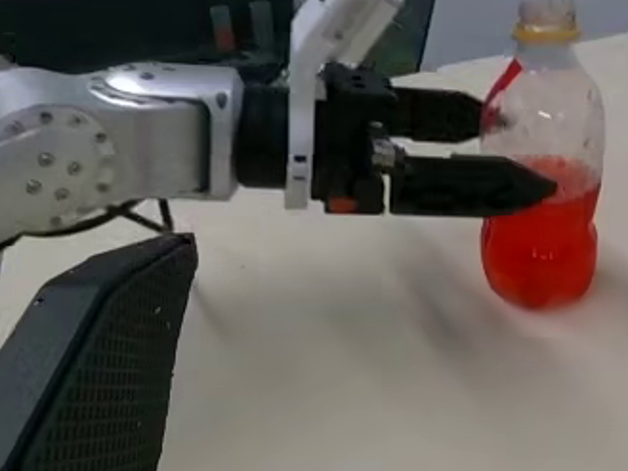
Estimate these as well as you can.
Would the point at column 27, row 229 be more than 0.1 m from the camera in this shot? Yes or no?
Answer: Yes
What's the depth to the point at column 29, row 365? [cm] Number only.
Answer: 7.0
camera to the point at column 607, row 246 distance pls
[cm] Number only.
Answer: 40.3
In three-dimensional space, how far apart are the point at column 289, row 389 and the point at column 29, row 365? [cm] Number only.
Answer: 27.6
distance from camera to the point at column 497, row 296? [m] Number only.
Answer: 0.379
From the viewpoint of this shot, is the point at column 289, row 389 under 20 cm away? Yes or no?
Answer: No
